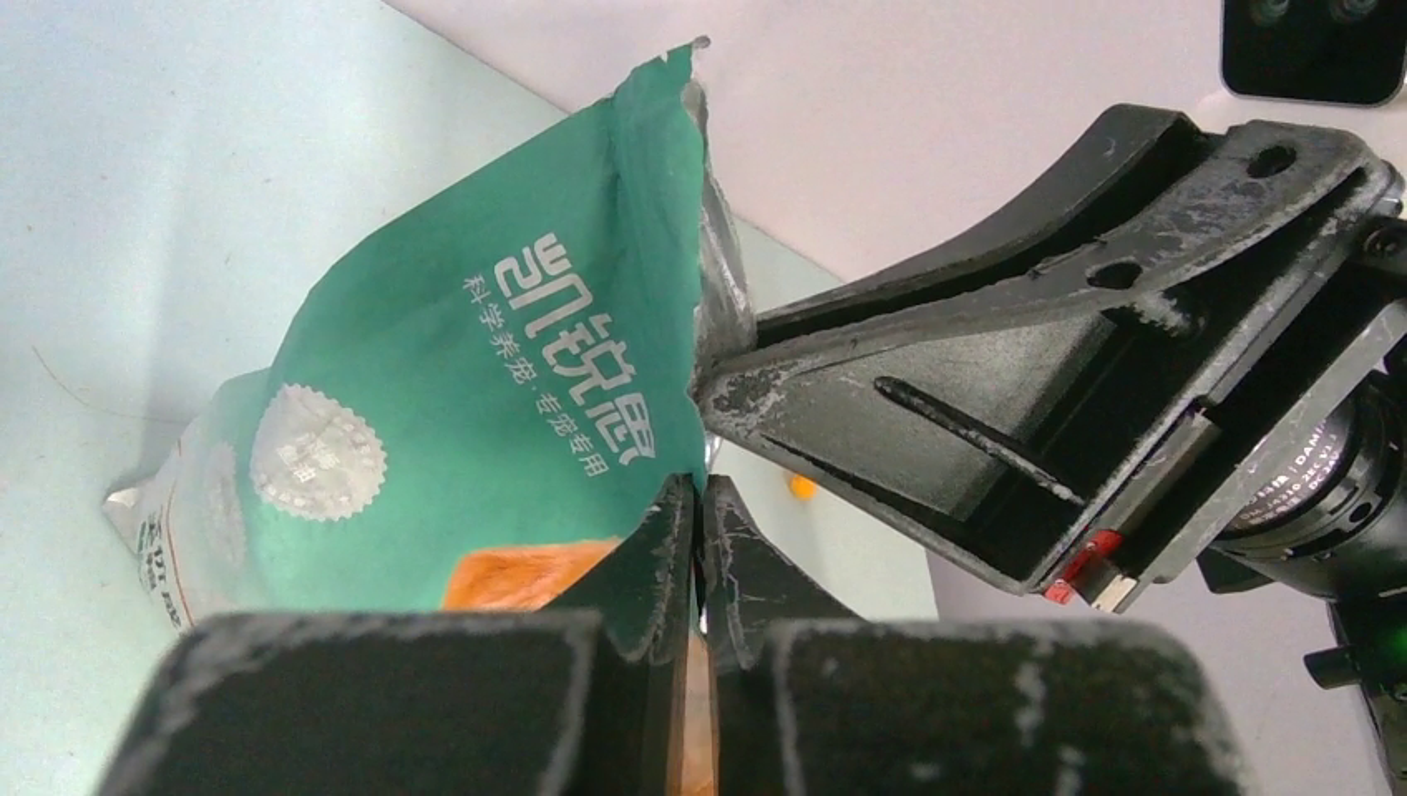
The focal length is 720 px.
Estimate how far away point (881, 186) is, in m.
0.859
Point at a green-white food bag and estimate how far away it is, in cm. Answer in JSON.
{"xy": [467, 418], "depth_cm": 17.7}
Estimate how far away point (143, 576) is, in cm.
34.5
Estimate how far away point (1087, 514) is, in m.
0.140
